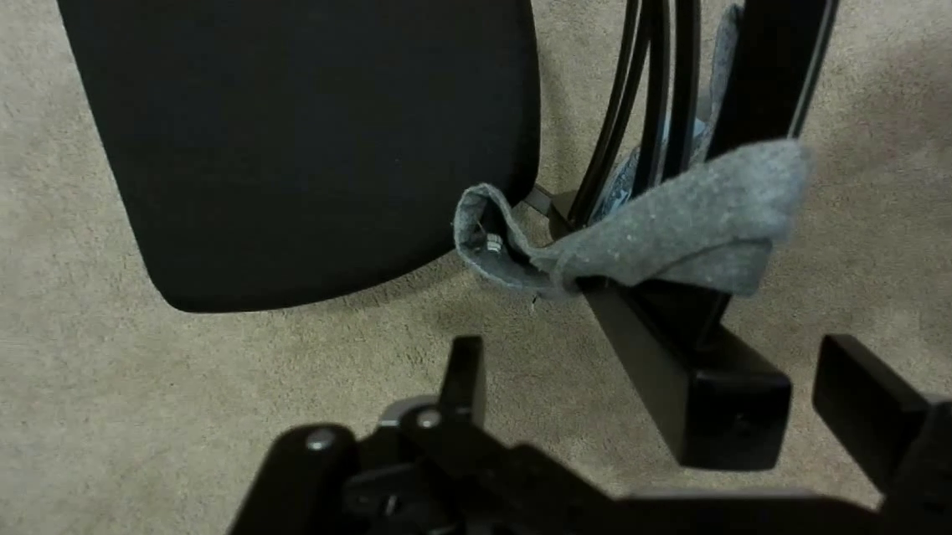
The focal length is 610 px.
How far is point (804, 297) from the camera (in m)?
1.027
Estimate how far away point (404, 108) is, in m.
0.552
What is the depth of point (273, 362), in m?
1.176
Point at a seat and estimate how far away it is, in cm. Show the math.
Position in the image: (303, 131)
Endpoints: (108, 156), (537, 156)
Size in pixels = 537 - 108 = 429 px
Real size ≈ 41.2 cm
Distance from the camera = focal length × real size / size in pixels = 610 × 41.2 / 429 = 58.6 cm
